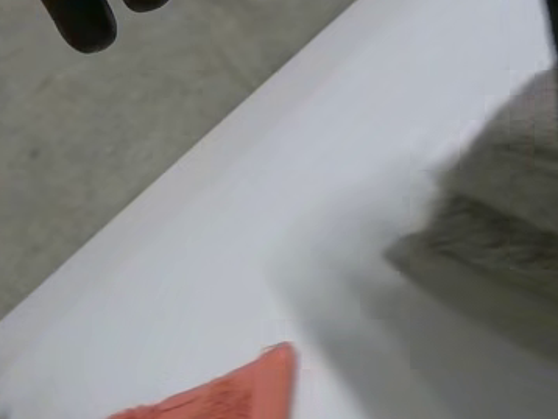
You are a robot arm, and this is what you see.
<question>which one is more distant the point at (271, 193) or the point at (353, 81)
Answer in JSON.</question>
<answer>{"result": "point at (353, 81)"}</answer>
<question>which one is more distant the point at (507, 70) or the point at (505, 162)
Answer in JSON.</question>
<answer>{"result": "point at (507, 70)"}</answer>
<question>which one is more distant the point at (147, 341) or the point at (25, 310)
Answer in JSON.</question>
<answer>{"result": "point at (25, 310)"}</answer>
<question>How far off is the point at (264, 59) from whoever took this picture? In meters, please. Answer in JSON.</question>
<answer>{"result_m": 0.635}</answer>
